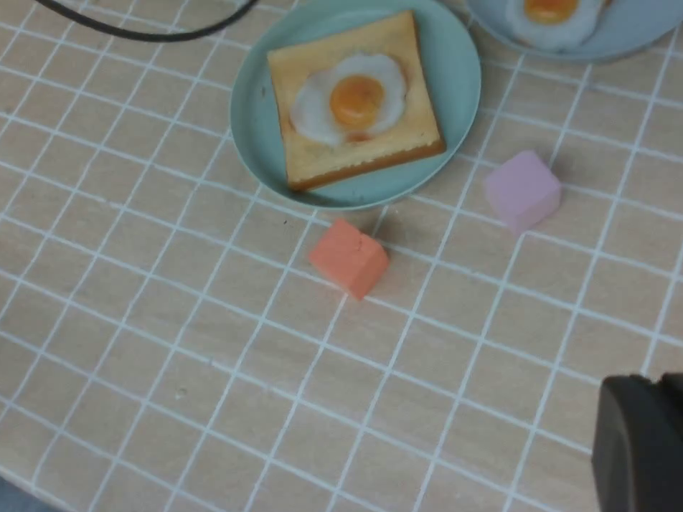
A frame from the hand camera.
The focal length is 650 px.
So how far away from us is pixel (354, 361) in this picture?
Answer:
42.2 cm.
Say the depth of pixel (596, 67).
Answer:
45.6 cm.
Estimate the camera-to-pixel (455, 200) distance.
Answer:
44.6 cm.
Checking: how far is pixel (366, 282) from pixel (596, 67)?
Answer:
22.7 cm.
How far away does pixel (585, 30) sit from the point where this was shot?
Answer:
45.8 cm.
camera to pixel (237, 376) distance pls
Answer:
43.8 cm.
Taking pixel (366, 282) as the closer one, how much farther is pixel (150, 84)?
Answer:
12.3 cm.
